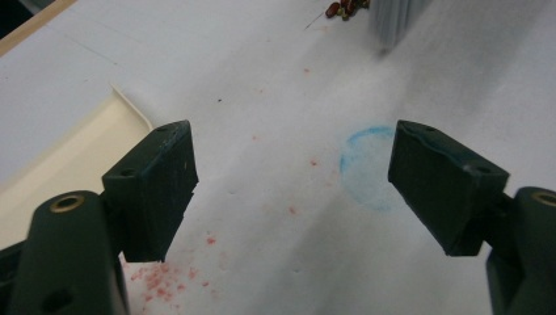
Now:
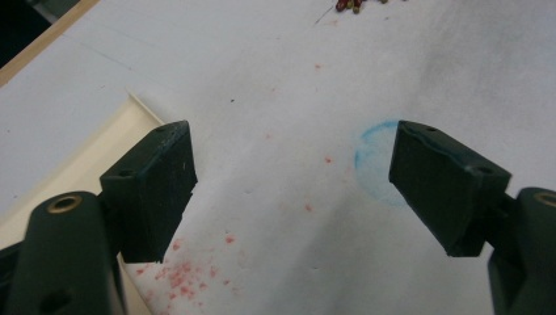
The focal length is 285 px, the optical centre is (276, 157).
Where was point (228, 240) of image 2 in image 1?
[209, 241]
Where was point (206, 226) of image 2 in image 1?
[187, 226]
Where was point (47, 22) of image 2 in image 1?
[30, 13]
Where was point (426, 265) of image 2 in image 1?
[407, 270]
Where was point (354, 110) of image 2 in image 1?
[341, 115]
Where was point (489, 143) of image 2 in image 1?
hidden
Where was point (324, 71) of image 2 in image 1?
[313, 75]
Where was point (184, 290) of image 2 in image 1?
[161, 292]
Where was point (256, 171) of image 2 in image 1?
[241, 171]
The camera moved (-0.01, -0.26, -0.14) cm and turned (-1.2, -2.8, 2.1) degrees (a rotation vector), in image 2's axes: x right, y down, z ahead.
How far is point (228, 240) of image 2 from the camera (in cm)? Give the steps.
In image 1: (209, 241)
Lens distortion: small
Without the rotation = (209, 241) rotated by (1.2, 2.8, -2.1) degrees = (227, 236)
Disparity in y = 236 − 240 = -4 px, too small to triangulate
Estimated depth ≈ 15.1 cm
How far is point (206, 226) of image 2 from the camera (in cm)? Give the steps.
In image 1: (187, 226)
Lens distortion: small
Without the rotation = (187, 226) rotated by (1.2, 2.8, -2.1) degrees = (205, 222)
Disparity in y = 222 − 226 = -4 px, too small to triangulate
Estimated depth ≈ 15.9 cm
